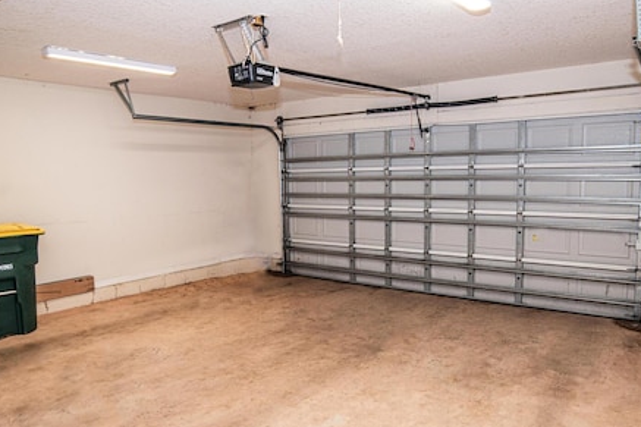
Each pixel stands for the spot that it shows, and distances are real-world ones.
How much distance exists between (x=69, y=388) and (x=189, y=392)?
2.92ft

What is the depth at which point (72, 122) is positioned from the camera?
19.0 feet

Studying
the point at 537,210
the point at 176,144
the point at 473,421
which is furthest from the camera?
the point at 176,144

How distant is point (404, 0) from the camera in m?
3.07

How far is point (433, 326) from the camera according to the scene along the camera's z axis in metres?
4.74

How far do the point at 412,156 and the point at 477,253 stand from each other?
57.3 inches

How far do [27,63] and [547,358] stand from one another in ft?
17.4

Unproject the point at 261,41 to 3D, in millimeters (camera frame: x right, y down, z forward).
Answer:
(-463, -1377, 4012)

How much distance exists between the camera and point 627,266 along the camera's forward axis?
4765mm

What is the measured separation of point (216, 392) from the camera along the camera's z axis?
3374 millimetres

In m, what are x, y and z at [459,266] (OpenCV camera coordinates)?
(1.70, 0.64, 5.80)

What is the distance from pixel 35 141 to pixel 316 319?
3.62 m

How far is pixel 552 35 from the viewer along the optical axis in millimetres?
3841

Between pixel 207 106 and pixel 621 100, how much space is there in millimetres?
5266

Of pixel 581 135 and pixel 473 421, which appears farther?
pixel 581 135

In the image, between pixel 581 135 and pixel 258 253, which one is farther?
pixel 258 253

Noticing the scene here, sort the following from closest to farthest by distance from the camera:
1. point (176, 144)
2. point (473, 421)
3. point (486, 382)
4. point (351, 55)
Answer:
point (473, 421), point (486, 382), point (351, 55), point (176, 144)

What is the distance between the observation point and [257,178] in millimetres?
7878

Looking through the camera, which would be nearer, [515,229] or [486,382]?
[486,382]

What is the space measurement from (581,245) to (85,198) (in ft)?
18.5

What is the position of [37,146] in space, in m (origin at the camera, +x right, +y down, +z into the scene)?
(-3.08, -0.73, 5.53)

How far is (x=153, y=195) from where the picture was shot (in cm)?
661

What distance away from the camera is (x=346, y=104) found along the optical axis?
6739 millimetres
